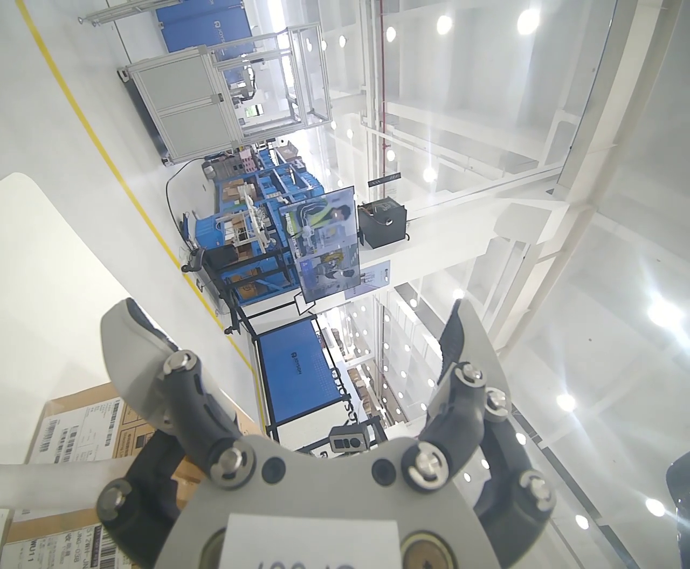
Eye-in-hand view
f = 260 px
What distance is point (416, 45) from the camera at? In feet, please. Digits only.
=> 26.2
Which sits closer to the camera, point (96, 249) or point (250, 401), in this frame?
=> point (96, 249)
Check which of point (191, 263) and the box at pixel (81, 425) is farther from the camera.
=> point (191, 263)
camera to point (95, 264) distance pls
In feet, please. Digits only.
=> 1.4
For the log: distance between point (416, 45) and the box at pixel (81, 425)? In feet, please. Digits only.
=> 38.2
